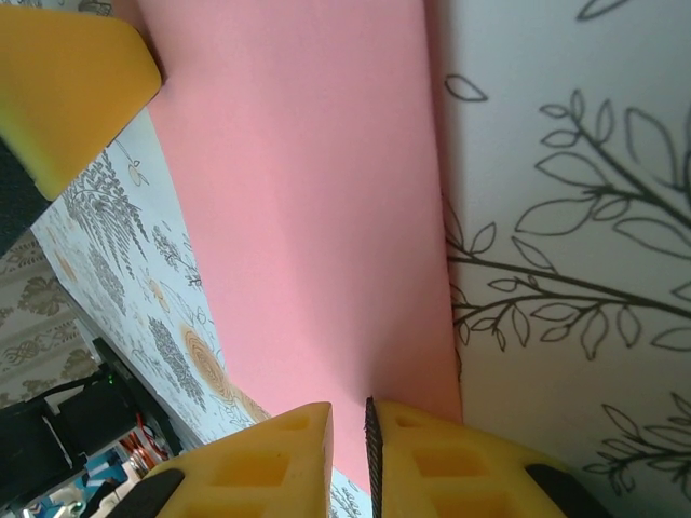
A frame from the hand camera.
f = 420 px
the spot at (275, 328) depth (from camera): 11 centimeters.
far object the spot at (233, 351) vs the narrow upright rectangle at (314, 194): The spot at (233, 351).
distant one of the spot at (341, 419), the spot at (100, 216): The spot at (100, 216).
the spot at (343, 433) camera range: 11 centimeters.
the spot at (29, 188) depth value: 8 centimeters.
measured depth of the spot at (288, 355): 12 centimeters.
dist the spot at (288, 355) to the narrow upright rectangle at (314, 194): 6 centimeters.
